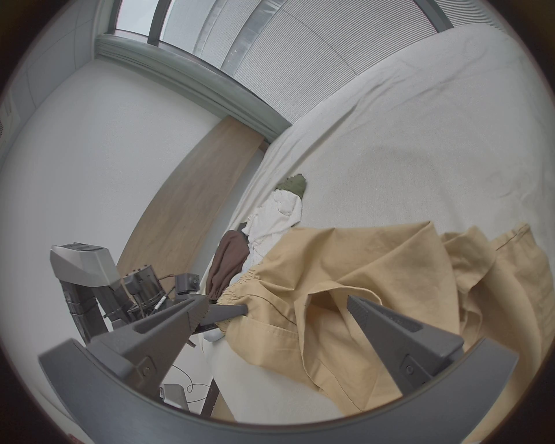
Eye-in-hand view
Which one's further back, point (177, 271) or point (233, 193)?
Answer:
point (233, 193)
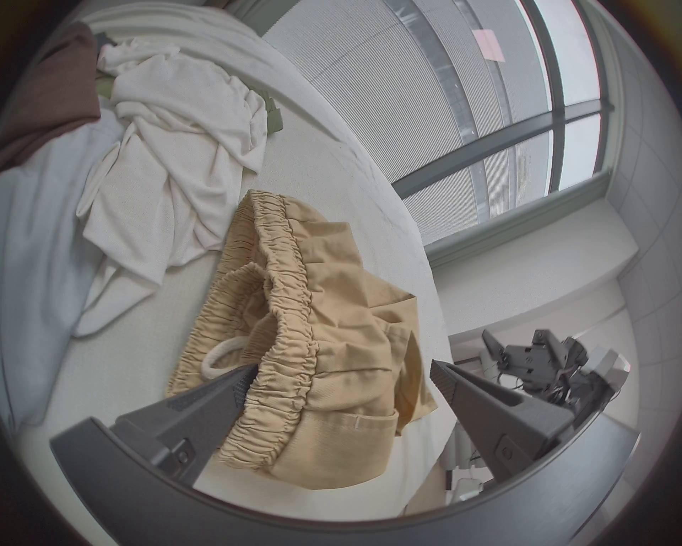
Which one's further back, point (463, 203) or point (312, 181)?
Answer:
point (463, 203)
